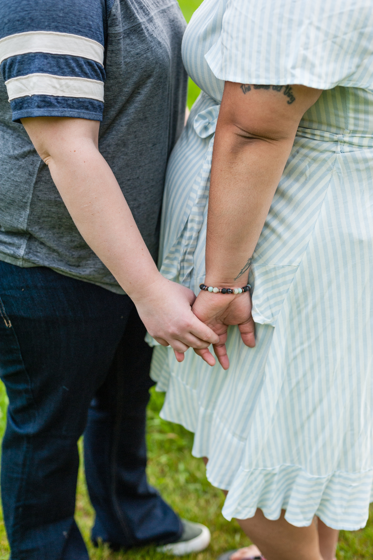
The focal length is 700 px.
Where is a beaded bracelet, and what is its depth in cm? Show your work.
Location: (225, 289)
Edge pixels: (200, 287), (249, 289)
Size in pixels = sqrt((249 - 200)^2 + (289 - 287)^2) = 49 px
Real size: about 6.7 cm
Depth = focal length * real size / size in pixels = 700 * 6.7 / 49 = 95.7 cm
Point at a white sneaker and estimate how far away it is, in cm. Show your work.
Location: (188, 540)
Edge pixels: (158, 551), (208, 530)
Size in pixels = sqrt((208 - 158)^2 + (551 - 530)^2) = 54 px
Real size: about 10.6 cm
Depth = focal length * real size / size in pixels = 700 * 10.6 / 54 = 137.4 cm
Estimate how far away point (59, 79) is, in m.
0.815
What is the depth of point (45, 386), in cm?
102.9
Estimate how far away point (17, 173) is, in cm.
93.3
